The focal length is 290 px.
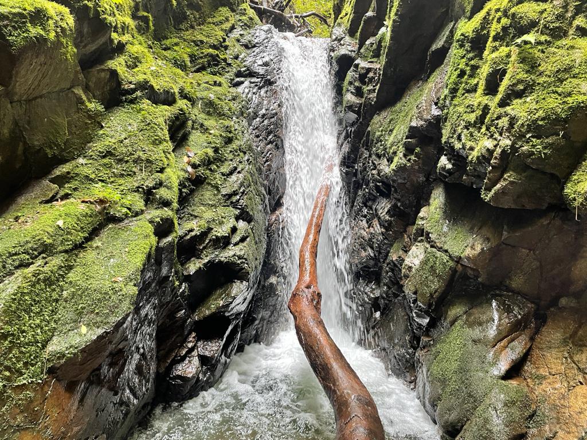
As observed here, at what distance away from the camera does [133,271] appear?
342cm

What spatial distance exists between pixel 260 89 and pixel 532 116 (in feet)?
25.6

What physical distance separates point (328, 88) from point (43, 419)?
11.3m

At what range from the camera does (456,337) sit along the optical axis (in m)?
4.39

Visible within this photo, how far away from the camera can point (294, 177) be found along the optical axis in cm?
962

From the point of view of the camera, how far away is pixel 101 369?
10.4 feet

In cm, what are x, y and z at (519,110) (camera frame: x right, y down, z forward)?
(261, -127, 335)

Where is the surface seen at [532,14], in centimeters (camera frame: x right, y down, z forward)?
(285, -246, 346)

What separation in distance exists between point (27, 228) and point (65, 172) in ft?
3.58

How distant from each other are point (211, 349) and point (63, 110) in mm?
4270

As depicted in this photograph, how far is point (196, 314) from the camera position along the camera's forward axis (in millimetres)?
5121

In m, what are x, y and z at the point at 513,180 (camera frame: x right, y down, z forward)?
(2.66, -0.47, 3.50)

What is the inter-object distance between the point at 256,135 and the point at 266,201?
216 cm

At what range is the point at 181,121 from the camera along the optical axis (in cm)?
605

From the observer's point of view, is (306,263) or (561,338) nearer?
(561,338)

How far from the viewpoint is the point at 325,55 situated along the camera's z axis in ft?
37.4

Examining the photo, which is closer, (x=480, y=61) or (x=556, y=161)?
(x=556, y=161)

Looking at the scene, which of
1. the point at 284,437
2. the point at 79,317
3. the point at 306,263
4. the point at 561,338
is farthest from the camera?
the point at 306,263

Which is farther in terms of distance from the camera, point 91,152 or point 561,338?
point 91,152

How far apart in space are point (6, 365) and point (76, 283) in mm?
863

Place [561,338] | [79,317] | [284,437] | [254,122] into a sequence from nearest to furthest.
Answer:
[79,317]
[561,338]
[284,437]
[254,122]

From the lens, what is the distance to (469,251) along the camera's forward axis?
14.5 feet

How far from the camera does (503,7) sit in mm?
3939
